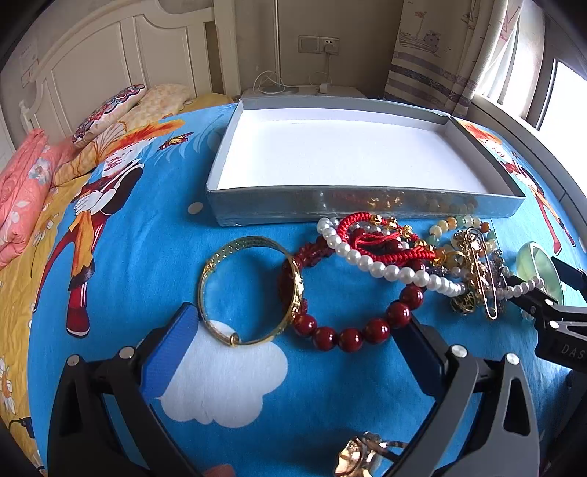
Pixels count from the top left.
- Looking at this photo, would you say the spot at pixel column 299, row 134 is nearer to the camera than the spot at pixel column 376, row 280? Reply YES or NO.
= NO
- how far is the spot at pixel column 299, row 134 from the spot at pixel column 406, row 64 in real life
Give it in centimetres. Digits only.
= 70.4
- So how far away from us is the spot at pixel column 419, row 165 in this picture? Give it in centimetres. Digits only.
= 19.3
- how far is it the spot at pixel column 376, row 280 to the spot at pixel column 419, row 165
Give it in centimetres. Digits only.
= 14.5
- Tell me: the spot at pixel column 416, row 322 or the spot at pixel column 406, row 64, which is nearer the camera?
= spot at pixel column 416, row 322
